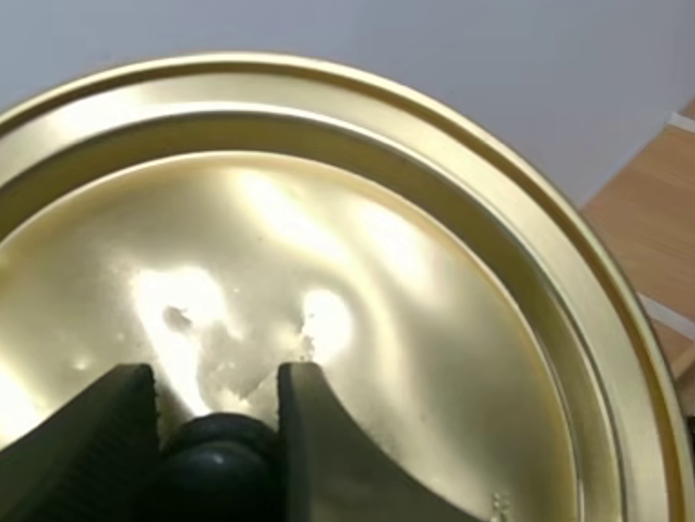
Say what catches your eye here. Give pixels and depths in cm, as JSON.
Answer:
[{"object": "round black knob", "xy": [213, 513], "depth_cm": 11.1}]

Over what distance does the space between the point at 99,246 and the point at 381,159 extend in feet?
0.216

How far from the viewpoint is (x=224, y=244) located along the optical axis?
0.157 metres

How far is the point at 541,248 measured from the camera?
152mm

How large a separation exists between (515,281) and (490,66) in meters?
0.341

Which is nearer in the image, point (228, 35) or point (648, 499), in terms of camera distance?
point (648, 499)

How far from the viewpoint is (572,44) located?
0.504m

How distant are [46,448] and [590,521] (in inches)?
4.29

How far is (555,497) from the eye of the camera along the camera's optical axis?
0.496ft

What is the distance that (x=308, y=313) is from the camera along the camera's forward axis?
0.510 feet

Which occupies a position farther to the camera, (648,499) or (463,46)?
(463,46)

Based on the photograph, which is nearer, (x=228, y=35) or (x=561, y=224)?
(x=561, y=224)

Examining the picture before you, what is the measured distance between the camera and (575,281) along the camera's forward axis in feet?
0.495

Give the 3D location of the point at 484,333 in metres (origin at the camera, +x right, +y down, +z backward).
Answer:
(0.030, 0.016, -0.157)

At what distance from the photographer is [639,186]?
584mm

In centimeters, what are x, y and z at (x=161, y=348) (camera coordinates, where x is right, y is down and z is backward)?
(-4.0, 1.9, -15.0)

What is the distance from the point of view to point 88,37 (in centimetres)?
30.7

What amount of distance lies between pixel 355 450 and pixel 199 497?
3.6 cm
